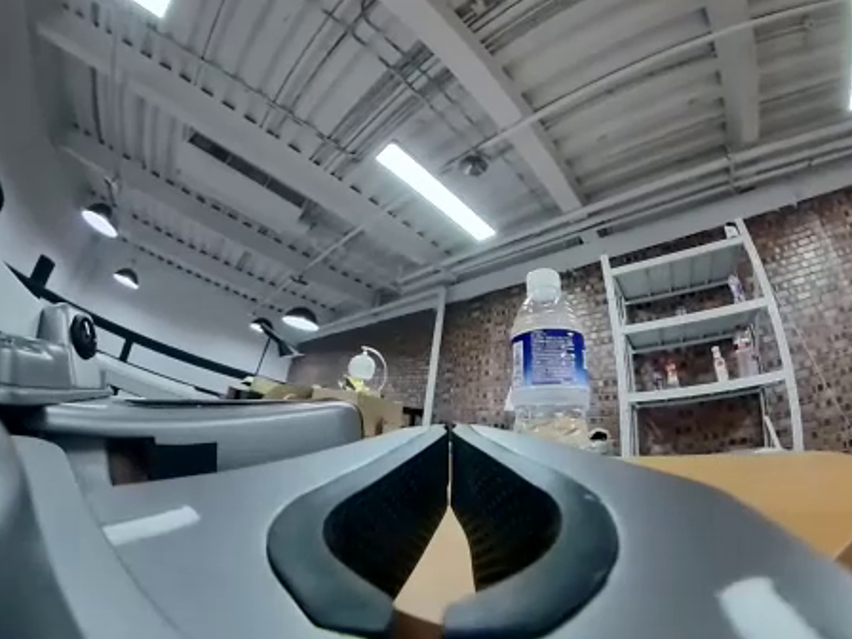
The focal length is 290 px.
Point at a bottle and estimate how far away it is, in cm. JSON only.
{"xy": [548, 396], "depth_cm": 19.4}
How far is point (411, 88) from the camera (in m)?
1.896
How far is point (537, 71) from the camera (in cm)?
171.6
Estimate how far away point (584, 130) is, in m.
2.064
